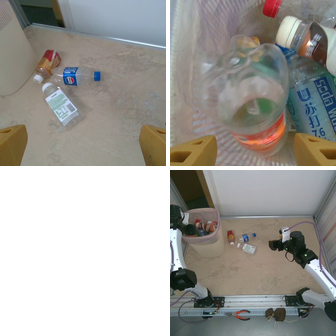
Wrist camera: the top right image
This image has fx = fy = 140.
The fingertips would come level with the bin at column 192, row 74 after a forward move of 3.9 cm.
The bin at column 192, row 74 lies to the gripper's left.
